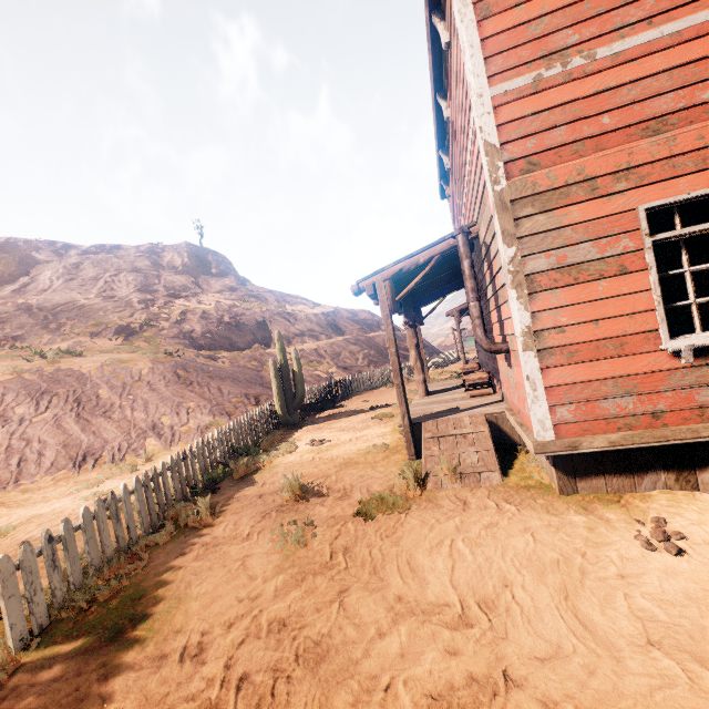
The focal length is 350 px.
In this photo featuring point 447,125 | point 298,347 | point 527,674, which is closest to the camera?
point 527,674

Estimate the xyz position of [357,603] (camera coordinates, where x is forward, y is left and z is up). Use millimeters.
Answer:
(3186, -25, -2235)

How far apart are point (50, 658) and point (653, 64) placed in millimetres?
7939

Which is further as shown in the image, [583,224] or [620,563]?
[583,224]

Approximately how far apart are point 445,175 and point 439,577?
10453mm

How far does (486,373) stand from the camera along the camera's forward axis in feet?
26.1

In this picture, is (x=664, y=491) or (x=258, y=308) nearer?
(x=664, y=491)

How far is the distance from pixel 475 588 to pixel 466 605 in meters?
0.18

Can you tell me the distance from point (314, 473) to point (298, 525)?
2.15 meters

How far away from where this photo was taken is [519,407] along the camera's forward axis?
5070 mm

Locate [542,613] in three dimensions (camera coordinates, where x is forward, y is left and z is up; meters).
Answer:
(2.77, -1.47, -2.02)

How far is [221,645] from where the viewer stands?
305cm

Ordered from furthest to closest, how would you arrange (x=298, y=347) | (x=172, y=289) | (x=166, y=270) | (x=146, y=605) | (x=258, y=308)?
(x=166, y=270), (x=172, y=289), (x=258, y=308), (x=298, y=347), (x=146, y=605)

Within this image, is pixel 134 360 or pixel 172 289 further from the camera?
pixel 172 289

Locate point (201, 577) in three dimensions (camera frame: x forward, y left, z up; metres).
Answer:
(3.87, 1.68, -2.44)

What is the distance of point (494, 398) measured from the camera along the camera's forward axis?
23.9 feet

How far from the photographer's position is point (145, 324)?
81.5ft

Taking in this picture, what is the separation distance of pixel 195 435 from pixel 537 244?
1145cm

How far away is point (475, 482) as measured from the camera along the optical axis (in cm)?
486

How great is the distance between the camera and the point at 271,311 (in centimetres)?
3134

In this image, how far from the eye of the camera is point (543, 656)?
2.50 m

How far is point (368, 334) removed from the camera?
1334 inches

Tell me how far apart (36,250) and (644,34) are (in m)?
49.1
